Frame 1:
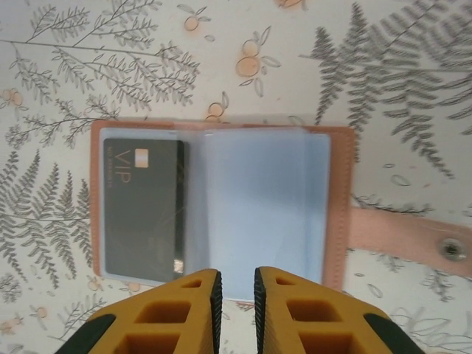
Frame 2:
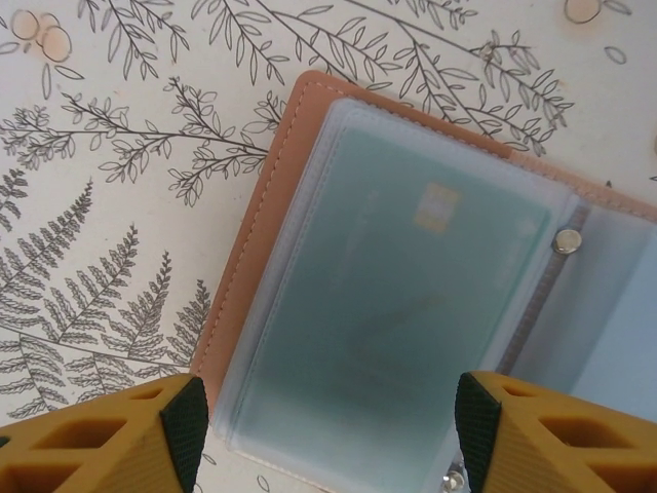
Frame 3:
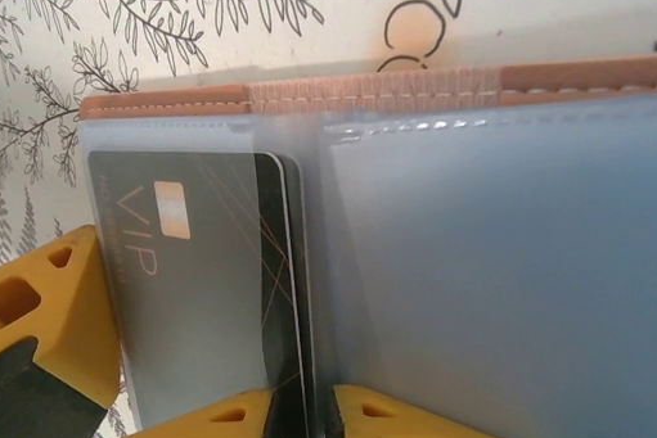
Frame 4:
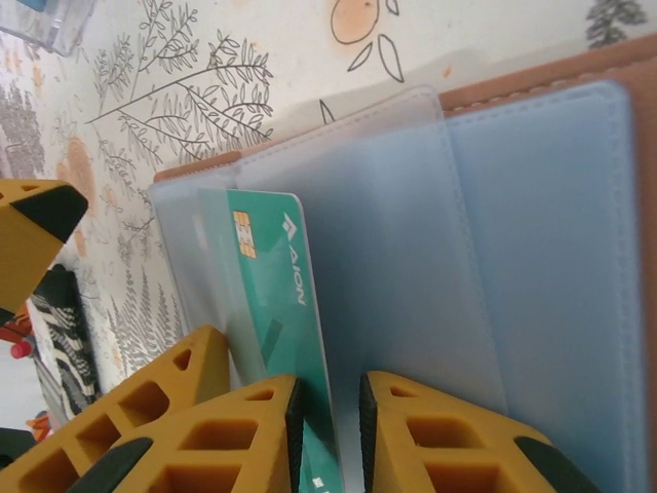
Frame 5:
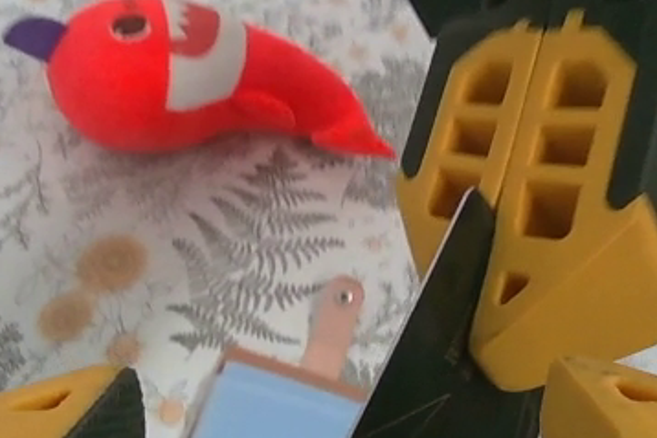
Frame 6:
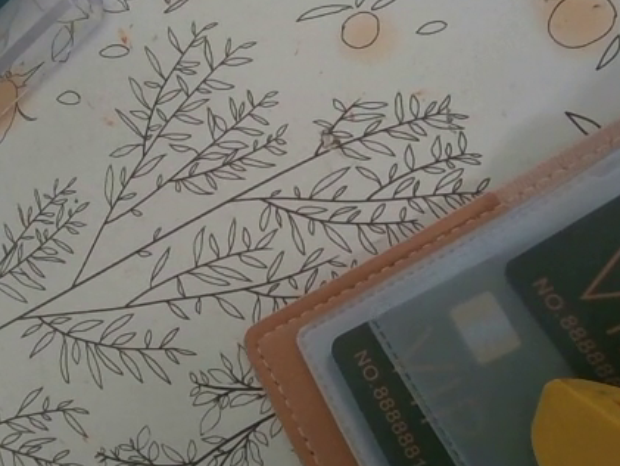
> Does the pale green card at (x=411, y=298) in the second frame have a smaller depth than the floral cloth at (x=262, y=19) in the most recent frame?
yes
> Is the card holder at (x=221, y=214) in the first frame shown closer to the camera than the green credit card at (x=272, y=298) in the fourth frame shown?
no
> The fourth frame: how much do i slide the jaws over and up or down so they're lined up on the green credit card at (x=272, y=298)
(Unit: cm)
left 1.3 cm, then up 2.1 cm
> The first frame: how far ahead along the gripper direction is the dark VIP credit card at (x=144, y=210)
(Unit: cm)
8.1 cm
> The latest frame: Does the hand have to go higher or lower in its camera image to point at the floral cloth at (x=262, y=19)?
up
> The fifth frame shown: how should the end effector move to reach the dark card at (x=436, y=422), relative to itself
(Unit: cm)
right 1.6 cm, then down 2.2 cm, then forward 1.7 cm
